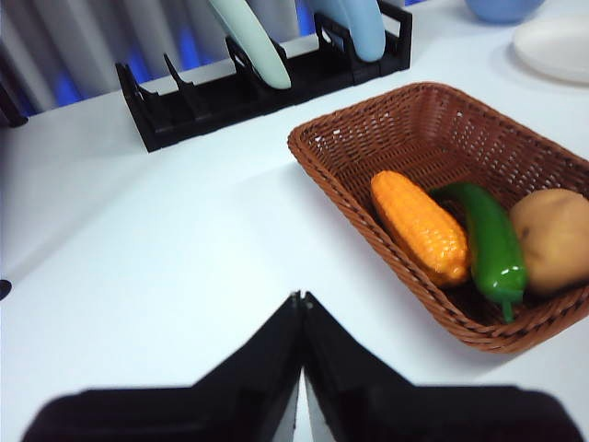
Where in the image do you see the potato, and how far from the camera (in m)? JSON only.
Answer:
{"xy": [554, 239], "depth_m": 0.271}

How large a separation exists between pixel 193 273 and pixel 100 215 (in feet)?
0.512

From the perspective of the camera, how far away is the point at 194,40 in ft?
2.424

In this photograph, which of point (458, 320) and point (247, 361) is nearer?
point (247, 361)

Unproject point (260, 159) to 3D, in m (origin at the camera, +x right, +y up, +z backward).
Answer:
(-0.050, 0.077, -0.513)

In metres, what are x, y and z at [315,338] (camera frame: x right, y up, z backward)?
(0.003, -0.027, -0.098)

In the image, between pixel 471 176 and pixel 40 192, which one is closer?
pixel 471 176

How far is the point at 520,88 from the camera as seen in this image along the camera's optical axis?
0.563 metres

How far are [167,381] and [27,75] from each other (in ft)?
1.856

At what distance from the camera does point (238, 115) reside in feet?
1.886

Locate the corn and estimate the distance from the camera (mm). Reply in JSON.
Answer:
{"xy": [421, 226], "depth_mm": 316}

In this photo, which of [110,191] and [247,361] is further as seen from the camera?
[110,191]

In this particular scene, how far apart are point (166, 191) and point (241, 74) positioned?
247 mm

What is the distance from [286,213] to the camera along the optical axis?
17.24 inches

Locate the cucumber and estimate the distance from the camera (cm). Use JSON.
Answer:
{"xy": [490, 243], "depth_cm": 27.8}

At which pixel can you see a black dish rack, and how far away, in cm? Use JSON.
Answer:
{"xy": [241, 103], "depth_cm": 57.6}

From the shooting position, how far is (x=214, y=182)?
19.26 inches

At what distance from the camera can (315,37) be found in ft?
2.546

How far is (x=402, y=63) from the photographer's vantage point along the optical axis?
2.076 feet

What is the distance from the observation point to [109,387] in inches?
12.55

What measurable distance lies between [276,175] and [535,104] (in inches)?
13.45
